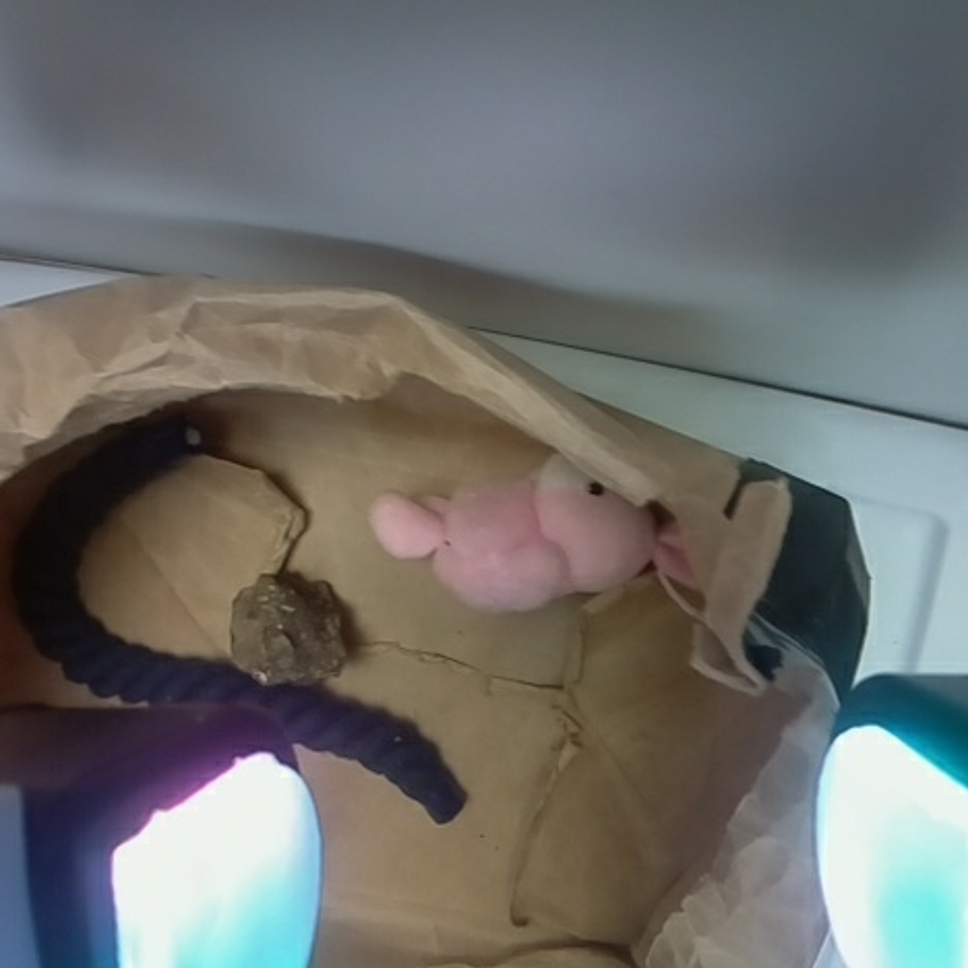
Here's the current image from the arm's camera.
Input: Toward the rock: must the pink bunny shift left or right in the frame?
A) left
B) right
Output: A
Input: Does the rock have a width below 2 centimetres?
A) Yes
B) No
Output: B
